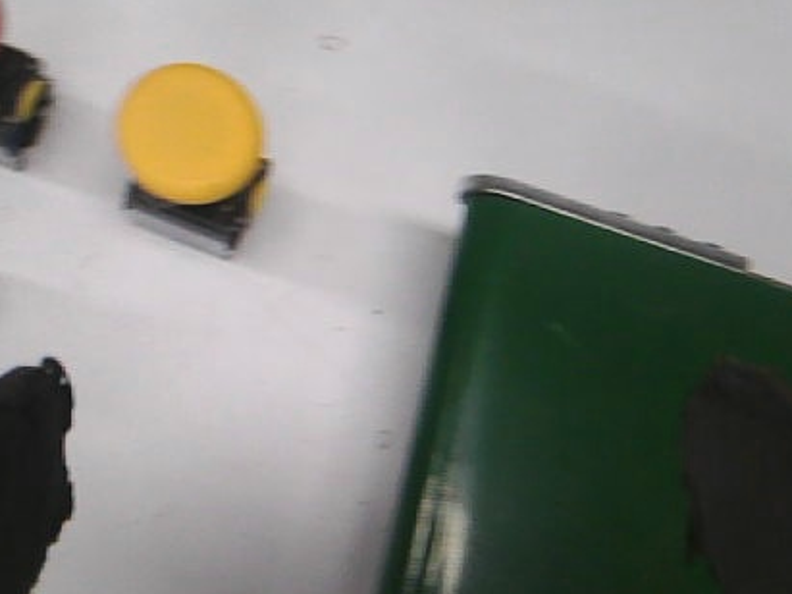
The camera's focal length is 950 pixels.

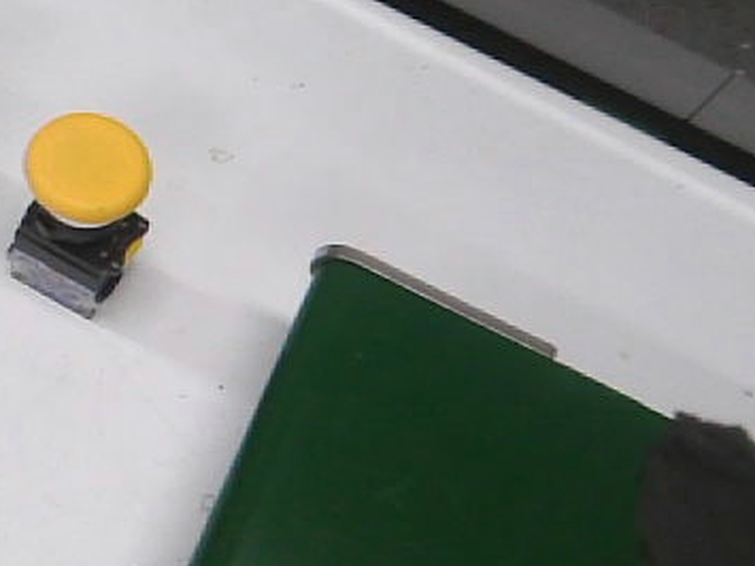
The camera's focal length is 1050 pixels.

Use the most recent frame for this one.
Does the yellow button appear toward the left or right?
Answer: Left.
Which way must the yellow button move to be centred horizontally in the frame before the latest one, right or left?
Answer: Right.
